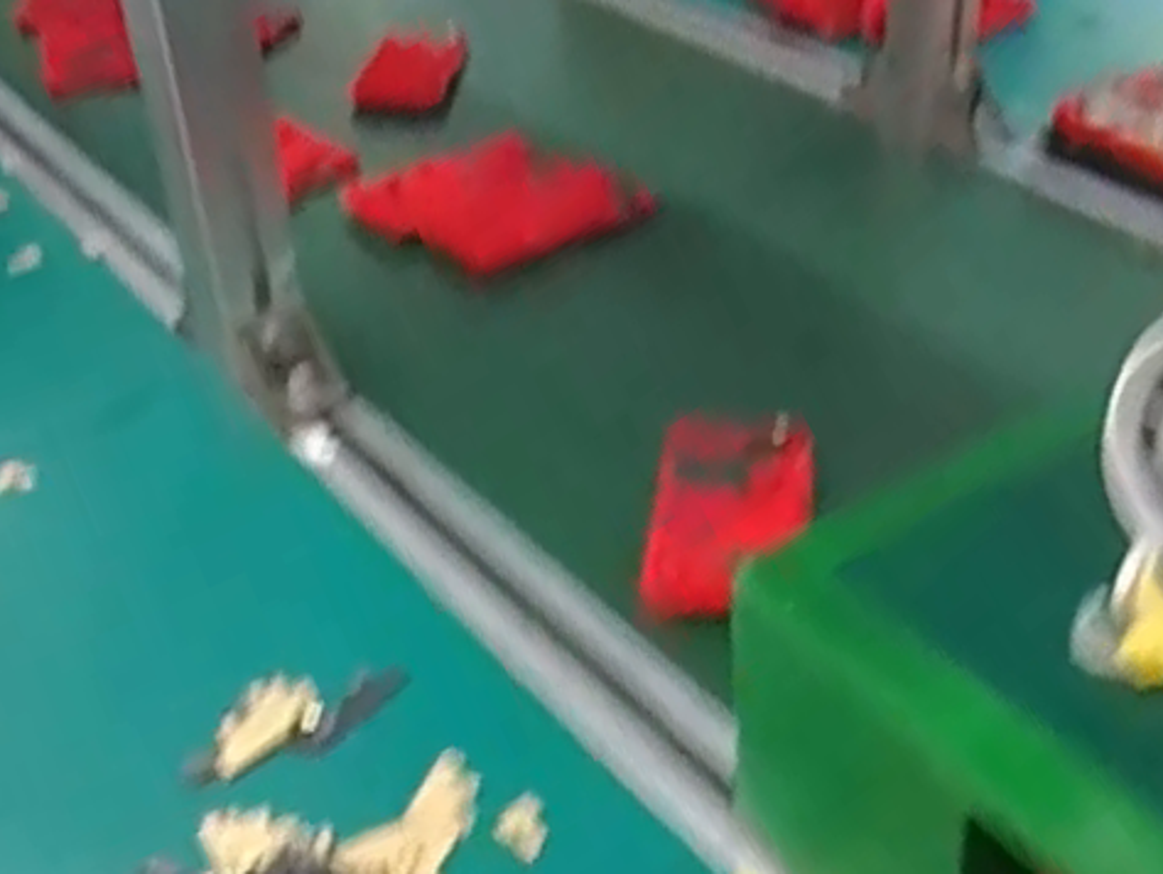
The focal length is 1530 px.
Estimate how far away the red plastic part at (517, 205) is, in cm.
85.6
